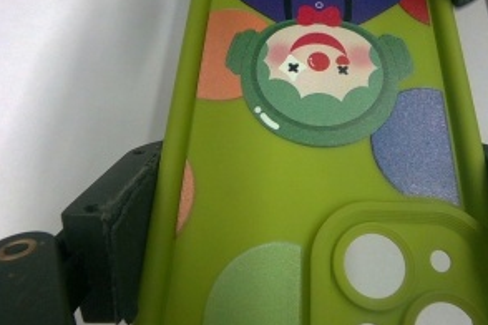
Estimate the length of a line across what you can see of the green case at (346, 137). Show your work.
True span ≈ 6.7 cm
Opposite edges: (166, 137), (478, 137)
Span in pixels = 478 - 166 = 312 px
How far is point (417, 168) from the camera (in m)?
0.075
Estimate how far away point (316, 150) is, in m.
0.077
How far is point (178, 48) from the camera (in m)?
0.187
